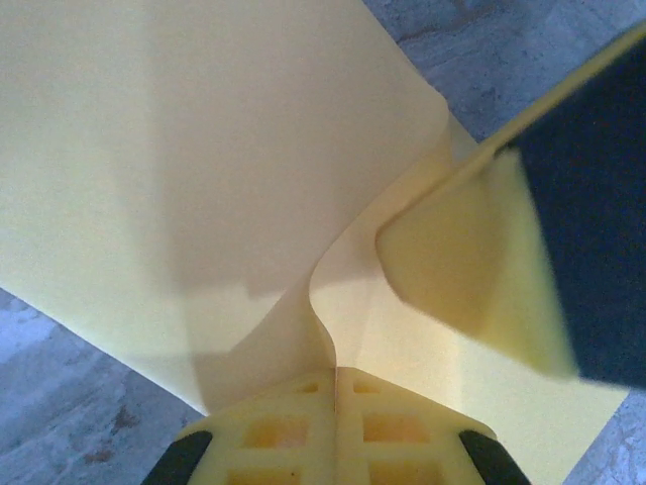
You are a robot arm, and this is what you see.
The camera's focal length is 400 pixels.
- What's the range from the camera to the sheet at <192, 172> in millimeters? Leave out the unit.
= 81
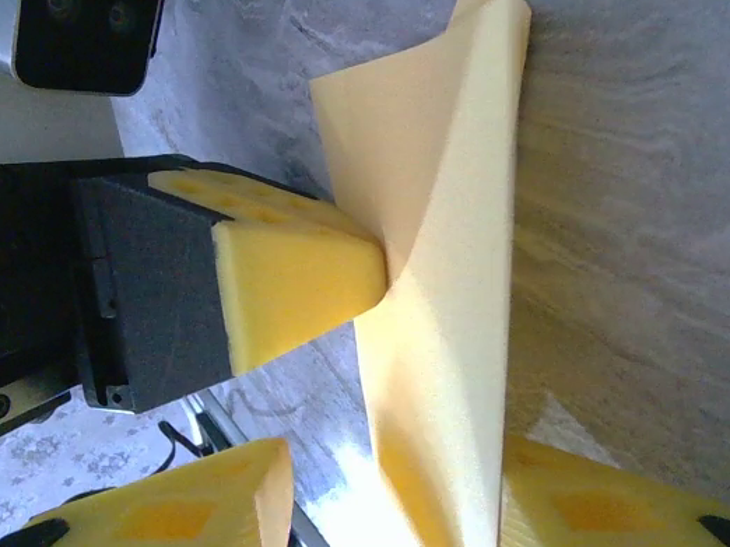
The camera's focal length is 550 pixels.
- What's the range from the camera to the paper at <453, 337> in millimeters? Leave out the unit.
= 113
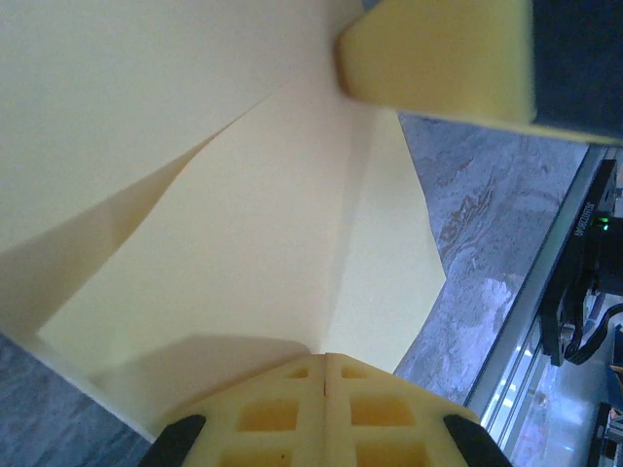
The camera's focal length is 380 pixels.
- What's the range from the camera to the sheet at <243, 224> in millimeters? Leave out the unit.
= 76
